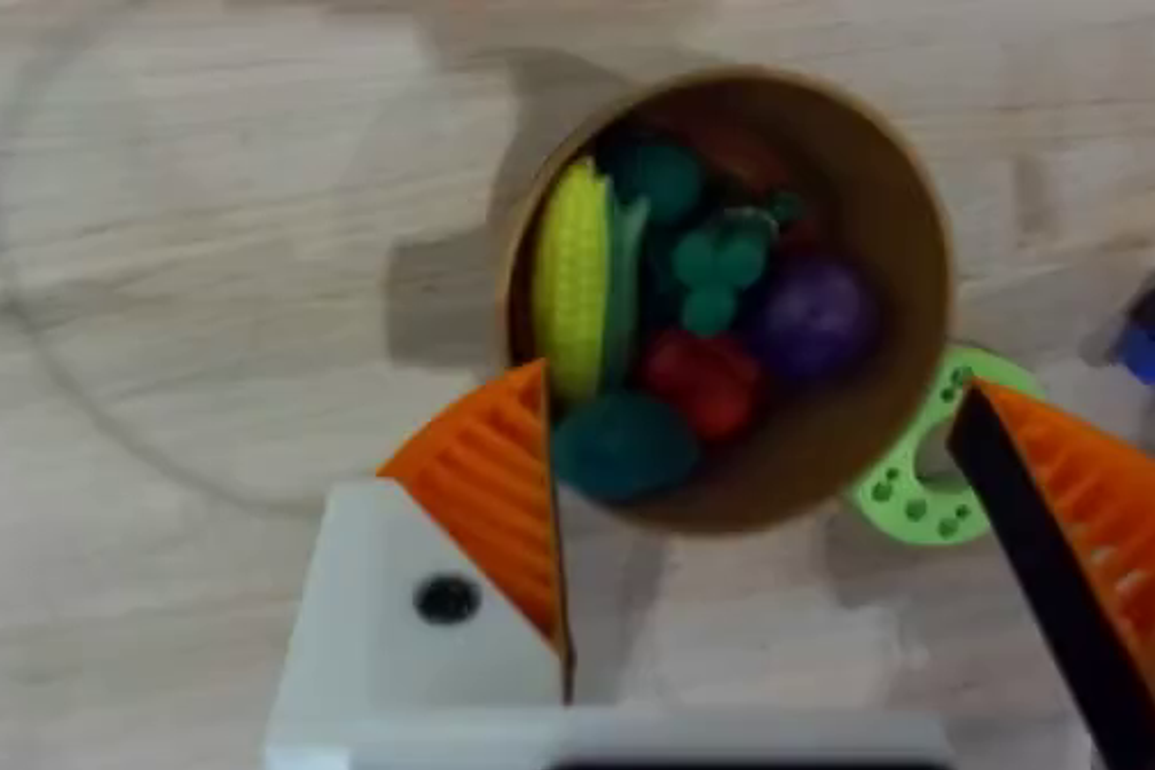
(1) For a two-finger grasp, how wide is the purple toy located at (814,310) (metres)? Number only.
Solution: 0.039
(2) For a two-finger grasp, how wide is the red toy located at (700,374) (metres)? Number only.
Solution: 0.030
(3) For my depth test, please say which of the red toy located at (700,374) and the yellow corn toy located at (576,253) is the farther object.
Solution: red toy
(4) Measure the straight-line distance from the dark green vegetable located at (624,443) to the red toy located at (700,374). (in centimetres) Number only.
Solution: 3.7
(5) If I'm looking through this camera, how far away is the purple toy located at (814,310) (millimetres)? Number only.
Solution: 260
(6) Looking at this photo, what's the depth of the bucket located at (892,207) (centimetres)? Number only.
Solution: 26.6
